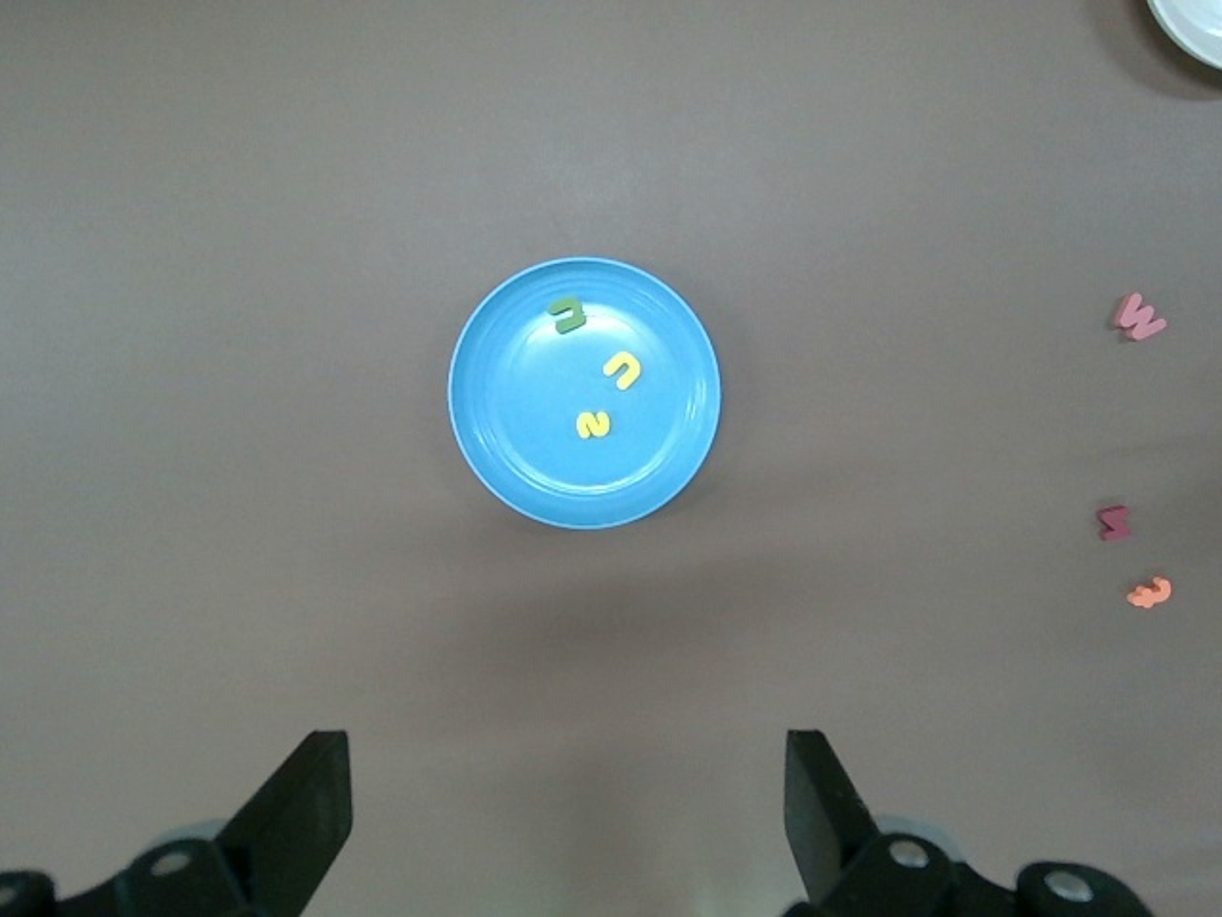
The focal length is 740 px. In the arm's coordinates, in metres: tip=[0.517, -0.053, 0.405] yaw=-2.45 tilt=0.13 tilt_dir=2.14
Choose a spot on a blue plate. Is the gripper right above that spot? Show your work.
Blue plate: at (514, 402)
Spot straight below the gripper: (611, 436)
Offset right in the picture: about -0.072 m
Offset up in the picture: about 0.026 m
Picture right, in the arm's axes = (cos(yaw), sin(yaw)) = (cos(-2.45), sin(-2.45)) = (-0.770, -0.638)
Picture up, in the arm's axes = (-sin(yaw), cos(yaw)) = (0.638, -0.770)
Move = offset right * picture right + offset up * picture up = -0.072 * (-0.770, -0.638) + 0.026 * (0.638, -0.770) = (0.072, 0.026) m
New position = tip + move = (0.517, -0.053) + (0.072, 0.026) = (0.589, -0.027) m
Distance to move = sqrt(0.072^2 + 0.026^2) = 0.077 m
Lined up (within 0.02 m)? 0.077 >= 0.02, so no
